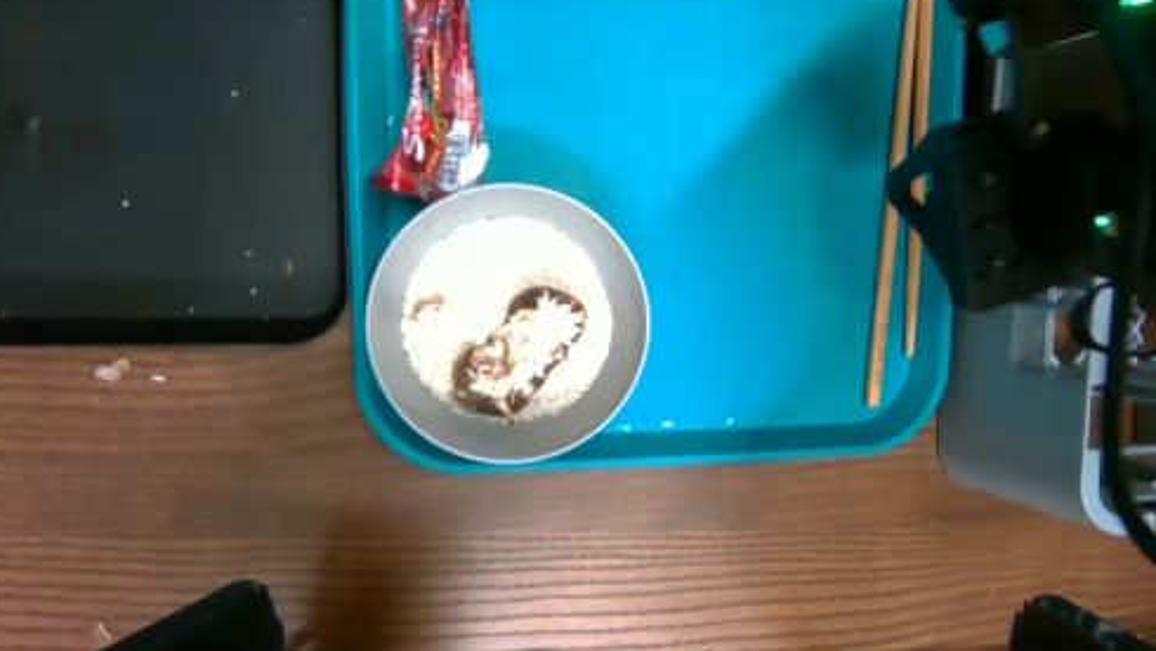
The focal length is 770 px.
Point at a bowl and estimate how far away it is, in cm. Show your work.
Location: (487, 442)
Edges: (366, 324), (647, 324)
Size in pixels = 647 − 366 = 281 px
True size ≈ 12.3 cm
Distance from the camera = focal length × true size ÷ size in pixels = 770 × 12.3 ÷ 281 = 33.7 cm
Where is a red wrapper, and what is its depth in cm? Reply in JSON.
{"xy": [439, 159], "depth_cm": 31.9}
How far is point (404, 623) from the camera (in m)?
0.376
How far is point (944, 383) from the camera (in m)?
0.414
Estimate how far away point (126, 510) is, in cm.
34.4
